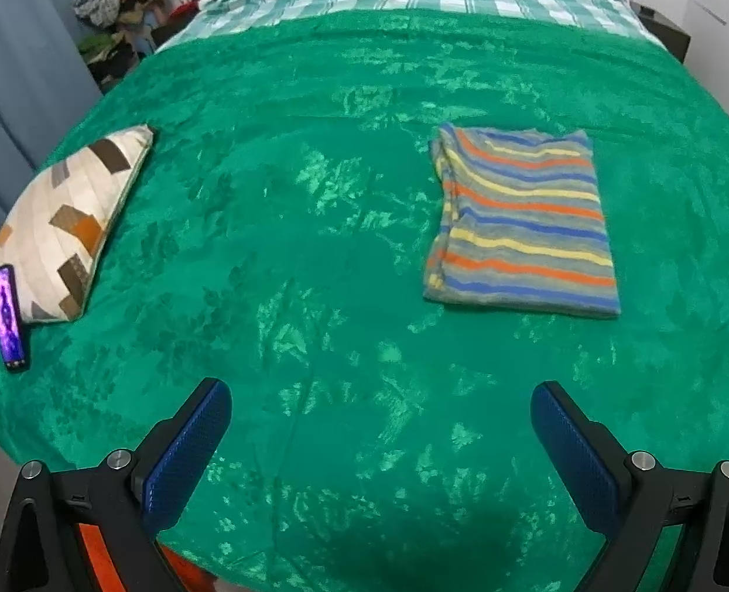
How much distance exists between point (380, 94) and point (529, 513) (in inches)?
22.32

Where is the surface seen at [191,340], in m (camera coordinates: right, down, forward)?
(-0.173, 0.046, 0.329)

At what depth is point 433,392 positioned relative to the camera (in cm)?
27.9

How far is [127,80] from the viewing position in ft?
2.714

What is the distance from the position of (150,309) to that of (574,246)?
452 mm

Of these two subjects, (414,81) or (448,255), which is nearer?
(448,255)

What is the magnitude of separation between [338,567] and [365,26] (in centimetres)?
97.2

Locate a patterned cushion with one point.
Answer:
(61, 225)

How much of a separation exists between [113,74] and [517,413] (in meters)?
2.249

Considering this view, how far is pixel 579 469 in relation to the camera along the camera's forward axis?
0.241ft

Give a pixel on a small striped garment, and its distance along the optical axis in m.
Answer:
[521,221], 0.330 m

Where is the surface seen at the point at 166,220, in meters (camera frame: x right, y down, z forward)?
(-0.267, -0.097, 0.422)

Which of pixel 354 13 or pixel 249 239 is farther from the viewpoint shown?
pixel 354 13

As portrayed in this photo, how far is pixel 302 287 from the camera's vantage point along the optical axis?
342mm

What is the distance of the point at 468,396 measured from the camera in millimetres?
273

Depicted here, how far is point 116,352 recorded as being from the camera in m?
0.330

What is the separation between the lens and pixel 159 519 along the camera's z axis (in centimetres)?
6.2

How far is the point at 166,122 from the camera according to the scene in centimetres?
57.3

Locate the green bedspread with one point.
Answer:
(296,218)

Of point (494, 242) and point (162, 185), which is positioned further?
point (162, 185)

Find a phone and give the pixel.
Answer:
(7, 318)
